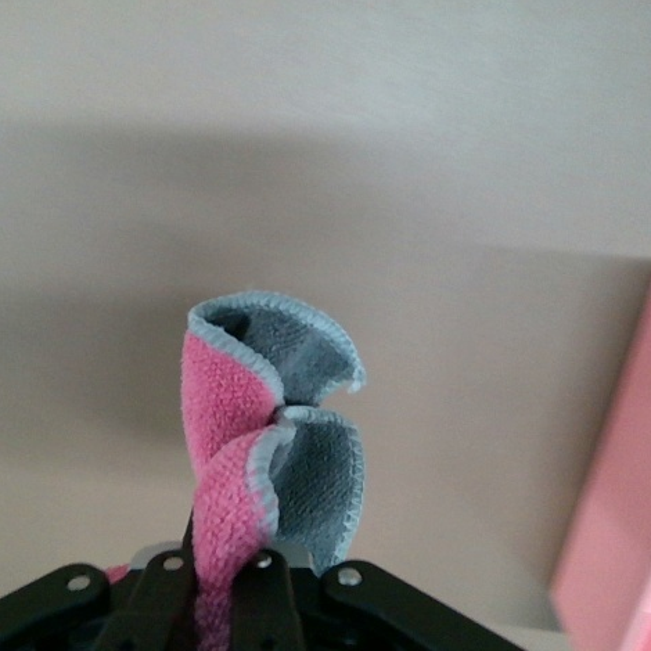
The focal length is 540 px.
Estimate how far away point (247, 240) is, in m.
0.37
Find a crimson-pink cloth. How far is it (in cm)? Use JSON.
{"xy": [265, 446], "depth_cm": 12.7}
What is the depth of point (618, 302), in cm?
36.3
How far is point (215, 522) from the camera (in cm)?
11.6
